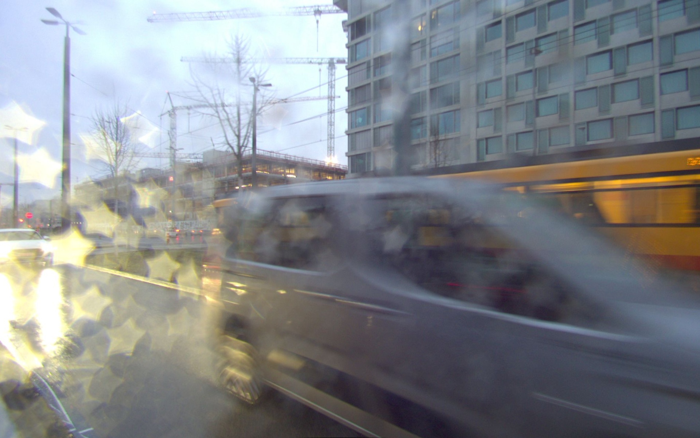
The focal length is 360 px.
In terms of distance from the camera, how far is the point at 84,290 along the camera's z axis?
28.3ft

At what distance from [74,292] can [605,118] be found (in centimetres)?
1358

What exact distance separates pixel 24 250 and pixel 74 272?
443 cm

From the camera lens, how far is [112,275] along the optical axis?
11336 millimetres

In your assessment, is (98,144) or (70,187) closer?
(98,144)

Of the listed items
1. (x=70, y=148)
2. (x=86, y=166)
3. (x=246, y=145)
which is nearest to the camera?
(x=246, y=145)

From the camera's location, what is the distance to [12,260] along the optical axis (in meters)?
14.2

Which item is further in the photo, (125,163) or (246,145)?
(125,163)

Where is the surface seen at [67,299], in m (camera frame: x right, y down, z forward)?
(-5.77, 1.64, 7.56)

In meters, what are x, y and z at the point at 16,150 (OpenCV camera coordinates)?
(-36.86, -7.31, 40.84)

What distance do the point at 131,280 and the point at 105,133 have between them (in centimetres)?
926

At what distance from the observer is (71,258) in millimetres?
17136

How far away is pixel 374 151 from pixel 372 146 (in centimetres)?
81

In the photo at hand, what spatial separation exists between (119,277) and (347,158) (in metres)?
43.2

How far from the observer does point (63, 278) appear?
429 inches

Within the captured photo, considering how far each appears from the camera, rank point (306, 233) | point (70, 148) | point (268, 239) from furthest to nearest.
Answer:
point (70, 148), point (268, 239), point (306, 233)

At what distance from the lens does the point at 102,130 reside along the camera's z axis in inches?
637

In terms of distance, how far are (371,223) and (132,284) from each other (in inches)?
381

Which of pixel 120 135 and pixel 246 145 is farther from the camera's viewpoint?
pixel 120 135

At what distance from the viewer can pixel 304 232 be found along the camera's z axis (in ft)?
8.65

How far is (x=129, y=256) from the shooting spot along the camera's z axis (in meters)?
17.8

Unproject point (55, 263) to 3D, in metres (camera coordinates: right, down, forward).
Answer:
(-12.56, 1.92, 15.83)

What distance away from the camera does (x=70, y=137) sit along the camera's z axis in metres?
19.9
